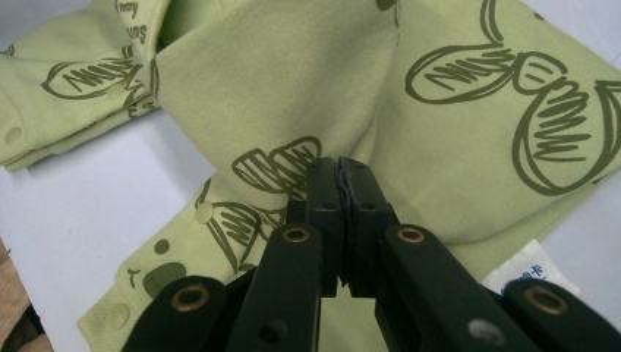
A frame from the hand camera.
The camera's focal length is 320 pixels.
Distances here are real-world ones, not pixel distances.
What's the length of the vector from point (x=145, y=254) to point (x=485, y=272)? 13.4 cm
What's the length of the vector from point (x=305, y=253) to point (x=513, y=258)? 9.6 cm
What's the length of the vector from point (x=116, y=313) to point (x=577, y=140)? 19.2 cm
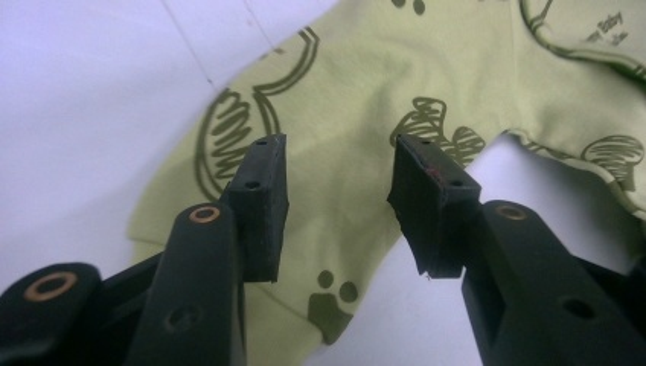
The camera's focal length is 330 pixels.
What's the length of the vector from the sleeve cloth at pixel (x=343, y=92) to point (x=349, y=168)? 3.3 cm
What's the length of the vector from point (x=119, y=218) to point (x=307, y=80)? 8.6 cm
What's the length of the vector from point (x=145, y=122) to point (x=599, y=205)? 21.4 cm
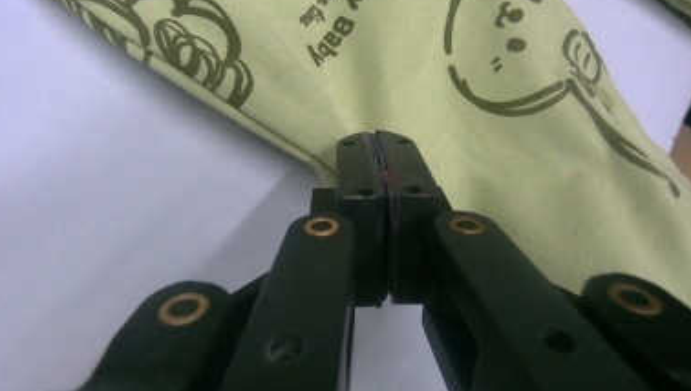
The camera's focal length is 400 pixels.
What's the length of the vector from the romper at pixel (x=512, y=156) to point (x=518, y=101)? 1.7 cm
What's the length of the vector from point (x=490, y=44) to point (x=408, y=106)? 3.5 cm
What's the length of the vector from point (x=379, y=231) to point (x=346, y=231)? 1.0 cm
